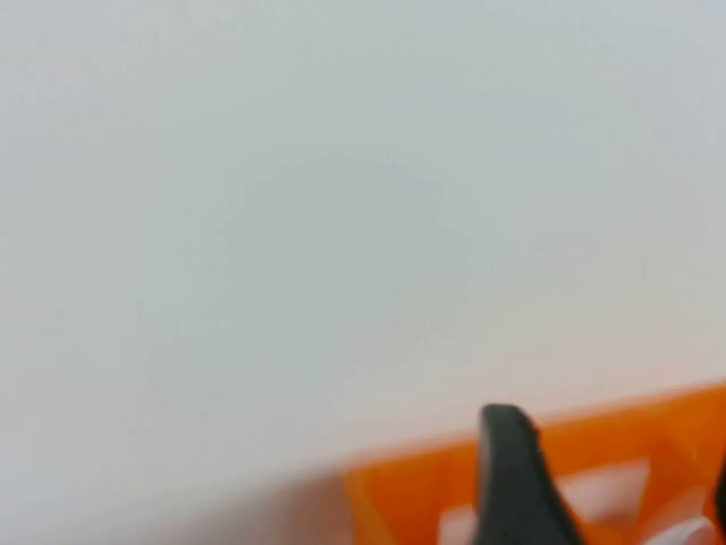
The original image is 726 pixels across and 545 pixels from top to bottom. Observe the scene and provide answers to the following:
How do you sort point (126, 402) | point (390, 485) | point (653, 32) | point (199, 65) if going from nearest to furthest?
point (199, 65)
point (126, 402)
point (653, 32)
point (390, 485)

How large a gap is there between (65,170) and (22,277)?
0.035 meters

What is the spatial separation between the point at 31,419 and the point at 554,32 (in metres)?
0.216

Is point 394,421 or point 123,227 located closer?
point 123,227

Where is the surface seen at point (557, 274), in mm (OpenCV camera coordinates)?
(80, -3, 277)

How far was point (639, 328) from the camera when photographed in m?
0.307

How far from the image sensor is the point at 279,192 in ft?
0.723

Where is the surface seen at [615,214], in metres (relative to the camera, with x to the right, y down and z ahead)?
(0.103, -0.027, 0.277)

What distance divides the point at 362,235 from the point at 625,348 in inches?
5.70

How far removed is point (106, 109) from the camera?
0.194 metres

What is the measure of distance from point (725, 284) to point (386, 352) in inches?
6.73

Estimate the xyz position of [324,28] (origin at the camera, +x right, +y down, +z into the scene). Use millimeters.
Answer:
(-10, -77, 209)

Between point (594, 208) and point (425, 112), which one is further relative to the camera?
point (594, 208)

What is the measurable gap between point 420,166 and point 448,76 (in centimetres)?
3.1

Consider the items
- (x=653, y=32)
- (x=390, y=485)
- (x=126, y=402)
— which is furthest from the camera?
(x=390, y=485)

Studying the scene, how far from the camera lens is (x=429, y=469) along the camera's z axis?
289 mm

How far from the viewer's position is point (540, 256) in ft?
0.888

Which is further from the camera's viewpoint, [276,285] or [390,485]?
[390,485]

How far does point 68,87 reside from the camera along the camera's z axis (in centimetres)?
18.8

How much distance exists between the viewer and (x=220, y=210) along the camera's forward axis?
0.215m

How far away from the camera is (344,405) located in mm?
261

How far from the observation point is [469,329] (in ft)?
0.888

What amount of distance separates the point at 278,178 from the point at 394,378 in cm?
9.3
